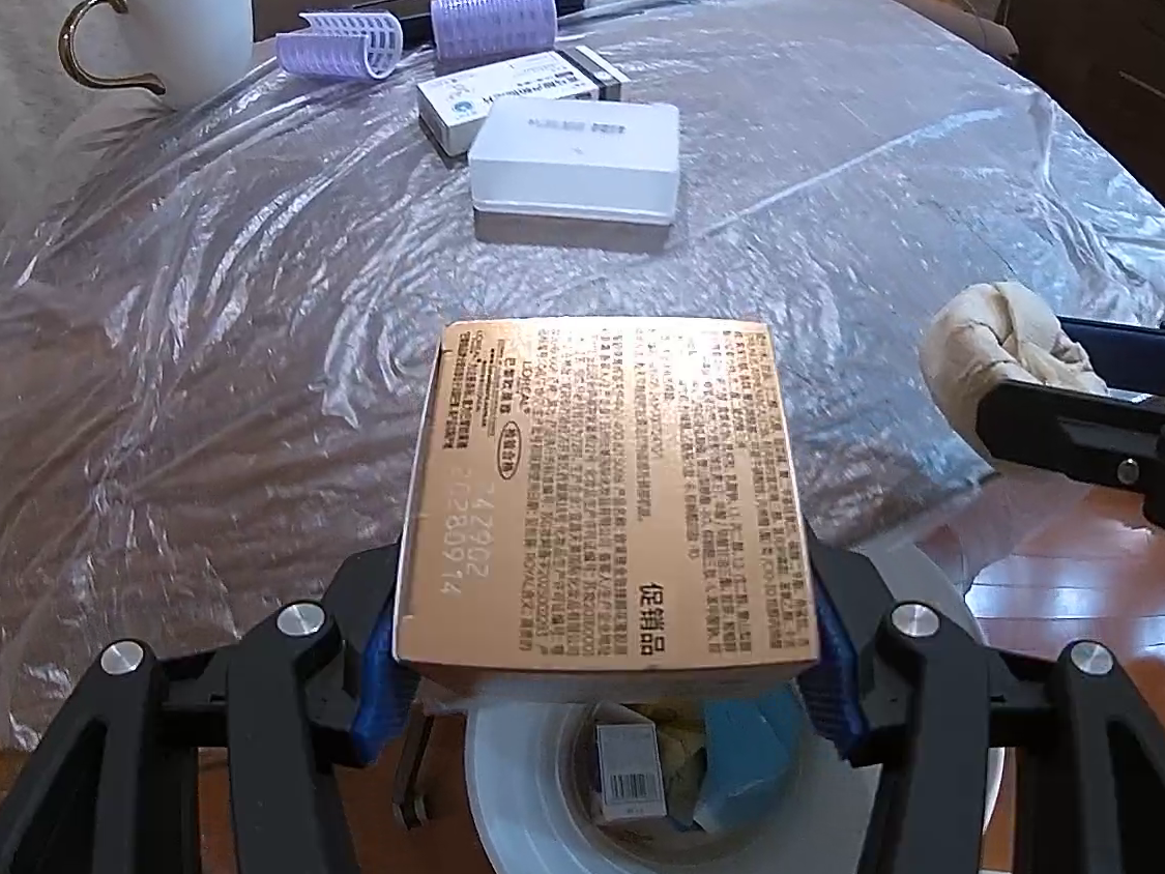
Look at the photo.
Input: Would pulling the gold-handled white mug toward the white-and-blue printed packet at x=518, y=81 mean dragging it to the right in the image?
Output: yes
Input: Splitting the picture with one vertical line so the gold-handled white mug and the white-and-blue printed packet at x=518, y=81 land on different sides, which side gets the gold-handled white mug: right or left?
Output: left
